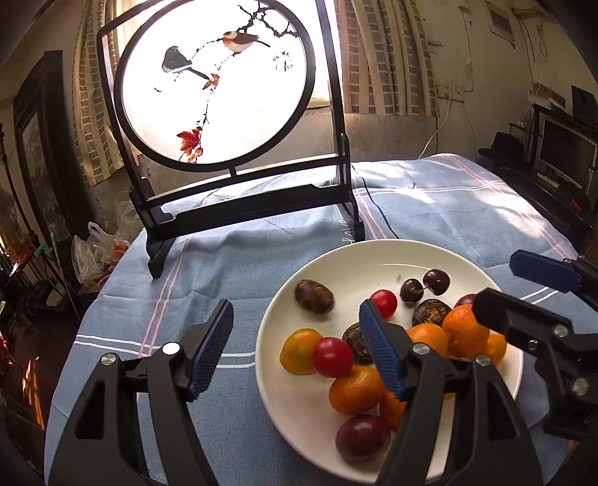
### Which is nearer in depth, the spot at (159, 380) or the spot at (286, 76)?
[1] the spot at (159, 380)
[2] the spot at (286, 76)
[1]

### I'd like to know the distance between the spot at (227, 245) and the spot at (276, 79).
[1] 467 mm
[2] 263 mm
[3] 827 mm
[2]

### How far away from the viewer does the spot at (227, 245) sit?
[1] 354 mm
[2] 164 mm
[3] 76 mm
[1]

### From where this photo was taken, how far away is the spot at (237, 102)?
[1] 269 mm
[2] 162 mm
[1]

### Can you tell how far the spot at (276, 79) is from the camera?
[1] 505 mm
[2] 982 mm
[3] 1911 mm
[4] 260 mm
[4]

### Check which of the spot at (402, 163) and the spot at (120, 232) is farther from the camera.
[1] the spot at (402, 163)
[2] the spot at (120, 232)
[2]

### Distance from the spot at (120, 232) to the spot at (286, 76)?
[1] 1062 mm
[2] 2208 mm
[1]

### how far away is the spot at (237, 102) from the spot at (402, 163)
[1] 448 mm
[2] 653 mm
[1]

